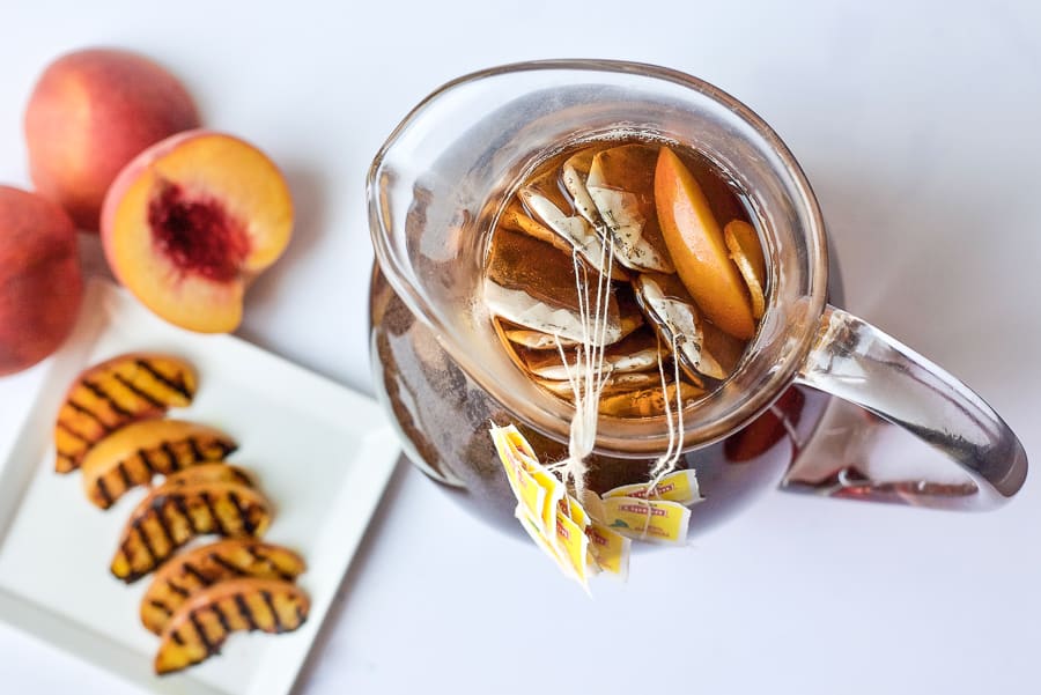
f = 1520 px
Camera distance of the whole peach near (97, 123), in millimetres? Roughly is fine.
611 mm

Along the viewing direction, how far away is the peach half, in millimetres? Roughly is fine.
613 mm

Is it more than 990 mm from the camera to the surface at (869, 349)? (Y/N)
N

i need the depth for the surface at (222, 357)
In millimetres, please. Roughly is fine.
640 mm

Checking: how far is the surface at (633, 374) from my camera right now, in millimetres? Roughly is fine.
414 mm

